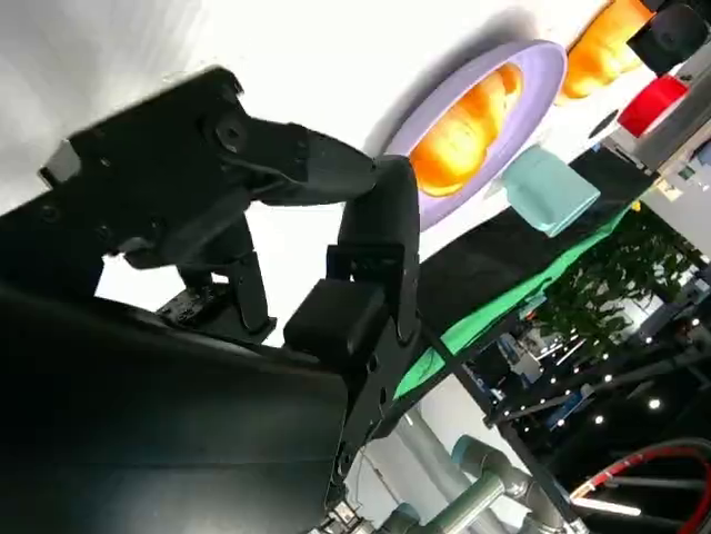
- the bread at <467, 124> camera depth: 275 mm.
- Distance (the surface at <509, 48>, the bread at <467, 124>): 51 mm.
- distance camera to the surface at <509, 48>: 266 mm.
